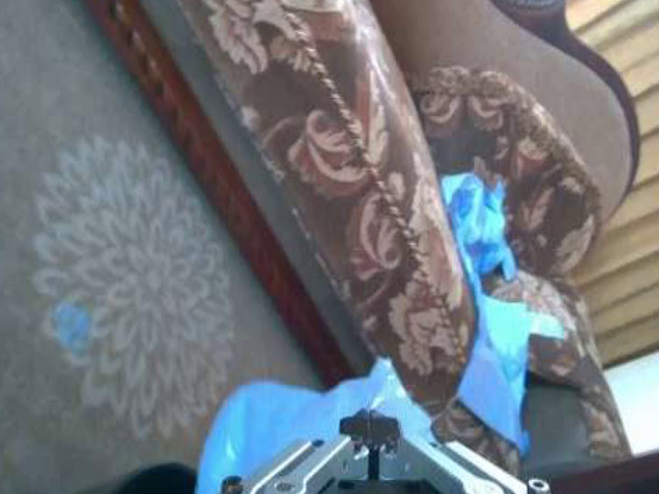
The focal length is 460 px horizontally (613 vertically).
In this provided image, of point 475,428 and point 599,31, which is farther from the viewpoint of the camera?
point 599,31

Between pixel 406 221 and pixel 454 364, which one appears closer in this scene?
pixel 406 221

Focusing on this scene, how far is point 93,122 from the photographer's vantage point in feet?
2.848

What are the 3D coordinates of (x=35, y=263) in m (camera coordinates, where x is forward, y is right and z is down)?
(0.701, -0.443, 0.020)

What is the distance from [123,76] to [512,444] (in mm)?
1135

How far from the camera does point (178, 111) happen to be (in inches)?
34.79

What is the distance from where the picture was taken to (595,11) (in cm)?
211.0

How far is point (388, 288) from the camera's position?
3.043 ft

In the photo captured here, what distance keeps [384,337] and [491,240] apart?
1.916ft

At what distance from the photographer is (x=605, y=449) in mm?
1216

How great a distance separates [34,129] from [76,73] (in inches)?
5.60

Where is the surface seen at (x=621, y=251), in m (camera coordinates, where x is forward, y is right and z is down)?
(2.661, 1.764, 0.018)

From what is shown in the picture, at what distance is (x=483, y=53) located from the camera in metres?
1.598

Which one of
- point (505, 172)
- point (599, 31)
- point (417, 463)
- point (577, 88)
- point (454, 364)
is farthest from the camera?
point (599, 31)

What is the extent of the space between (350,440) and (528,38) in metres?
1.739

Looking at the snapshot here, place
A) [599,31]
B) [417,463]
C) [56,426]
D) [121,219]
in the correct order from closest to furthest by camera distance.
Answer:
1. [417,463]
2. [56,426]
3. [121,219]
4. [599,31]

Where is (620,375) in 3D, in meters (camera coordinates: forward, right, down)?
(2.510, 1.675, 0.554)

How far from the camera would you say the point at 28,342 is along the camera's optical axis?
66.0cm

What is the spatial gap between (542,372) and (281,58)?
1.034 meters

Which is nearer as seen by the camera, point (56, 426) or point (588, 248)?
point (56, 426)

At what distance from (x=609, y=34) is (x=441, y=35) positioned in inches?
45.08

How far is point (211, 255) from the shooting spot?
1049 mm

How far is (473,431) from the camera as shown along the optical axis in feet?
3.593
